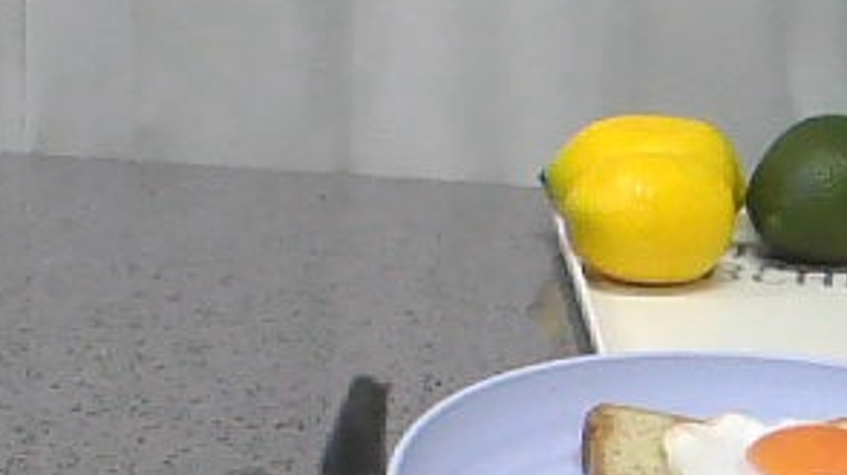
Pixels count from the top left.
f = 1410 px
Query: Does the yellow lemon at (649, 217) stay within the width that fits between gripper fingers opened to 4 cm?
A) No
B) Yes
Result: A
Query: From the viewpoint of the camera, is the yellow lemon to the right or left of the lime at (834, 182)?
A) right
B) left
Result: B
